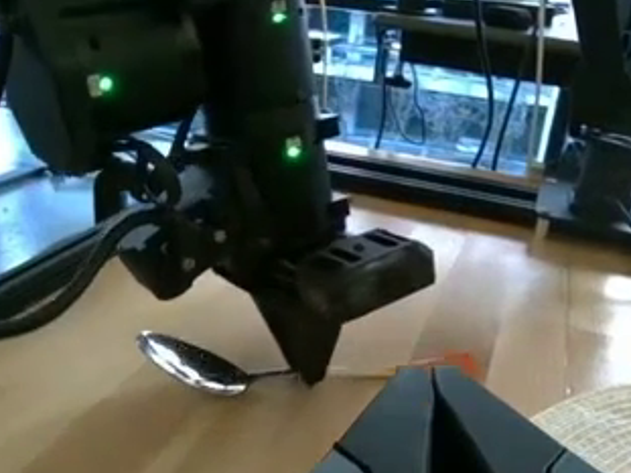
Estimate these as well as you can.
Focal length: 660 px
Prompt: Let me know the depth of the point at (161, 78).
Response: about 10.5in

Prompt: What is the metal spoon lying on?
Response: The metal spoon is lying on a wooden surface.

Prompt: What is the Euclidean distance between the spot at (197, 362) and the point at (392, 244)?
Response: about 5.3in

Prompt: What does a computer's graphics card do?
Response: A graphics card processes and produces the images shown on a computer's screen.

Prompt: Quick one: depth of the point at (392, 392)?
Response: about 3.6in

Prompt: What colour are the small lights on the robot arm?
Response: The small lights on the robot arm are green.

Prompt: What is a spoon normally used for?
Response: A spoon is normally used for eating, stirring or serving food.

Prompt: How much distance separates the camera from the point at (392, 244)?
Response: about 12.1in

